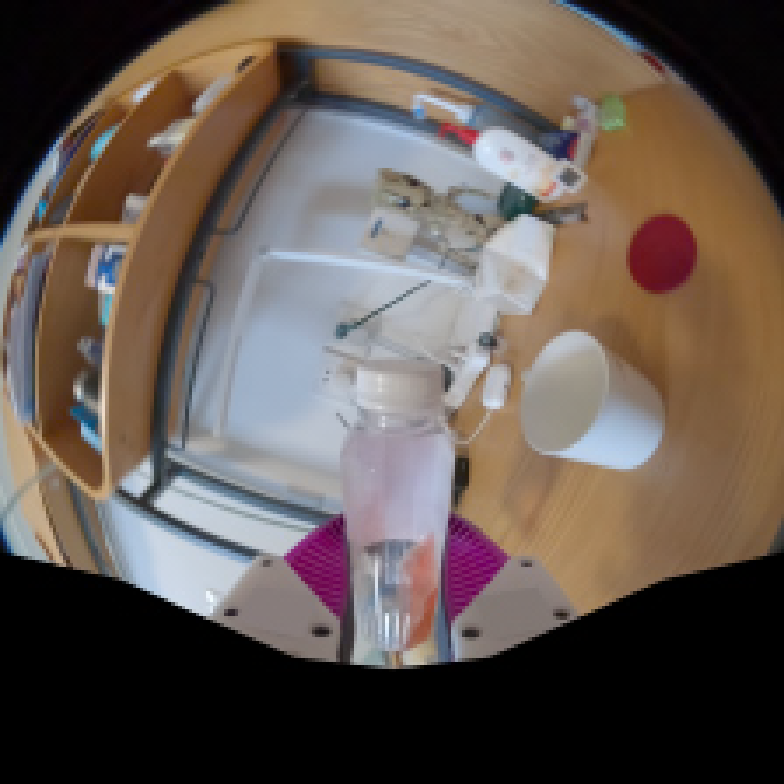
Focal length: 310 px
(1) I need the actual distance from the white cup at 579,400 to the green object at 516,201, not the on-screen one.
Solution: 390 mm
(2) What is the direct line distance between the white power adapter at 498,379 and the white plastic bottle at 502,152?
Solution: 311 mm
